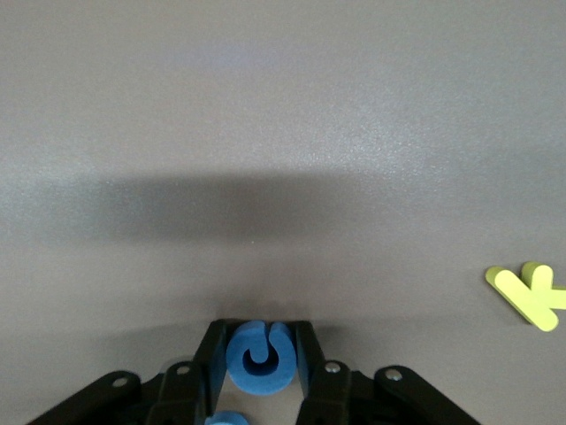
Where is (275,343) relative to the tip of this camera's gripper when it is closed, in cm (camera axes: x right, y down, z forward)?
(0.7, -0.6, -2.2)

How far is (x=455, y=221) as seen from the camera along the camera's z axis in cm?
14.6

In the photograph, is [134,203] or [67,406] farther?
[134,203]

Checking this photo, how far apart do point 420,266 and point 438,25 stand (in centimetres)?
10.1

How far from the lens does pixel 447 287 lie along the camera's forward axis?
14.9cm

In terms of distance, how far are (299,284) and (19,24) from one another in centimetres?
16.3

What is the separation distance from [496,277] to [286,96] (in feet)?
0.379

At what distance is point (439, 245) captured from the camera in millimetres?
147

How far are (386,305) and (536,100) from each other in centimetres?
10.6

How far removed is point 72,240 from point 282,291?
0.318ft

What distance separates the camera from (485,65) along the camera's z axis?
13.9 centimetres

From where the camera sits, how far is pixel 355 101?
14.3cm

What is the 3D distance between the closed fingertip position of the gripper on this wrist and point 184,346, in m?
0.036

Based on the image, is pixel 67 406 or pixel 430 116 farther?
pixel 430 116

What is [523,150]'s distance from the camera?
142 millimetres

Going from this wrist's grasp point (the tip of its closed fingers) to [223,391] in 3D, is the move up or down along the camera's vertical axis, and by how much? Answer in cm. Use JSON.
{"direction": "down", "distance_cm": 2.3}

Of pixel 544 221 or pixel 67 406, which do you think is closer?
pixel 67 406

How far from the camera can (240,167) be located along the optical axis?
147mm

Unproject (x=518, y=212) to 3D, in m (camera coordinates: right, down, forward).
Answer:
(0.100, -0.001, 0.144)

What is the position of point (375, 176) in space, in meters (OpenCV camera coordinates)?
(0.038, -0.016, 0.145)

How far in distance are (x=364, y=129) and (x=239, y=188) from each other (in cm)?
5.9

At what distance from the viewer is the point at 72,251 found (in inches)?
6.04

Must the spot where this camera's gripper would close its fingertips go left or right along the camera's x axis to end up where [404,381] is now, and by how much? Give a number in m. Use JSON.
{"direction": "right", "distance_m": 0.048}

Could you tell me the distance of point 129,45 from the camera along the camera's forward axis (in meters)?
0.144

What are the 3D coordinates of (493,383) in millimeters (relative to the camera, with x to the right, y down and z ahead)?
(93, 76, 152)
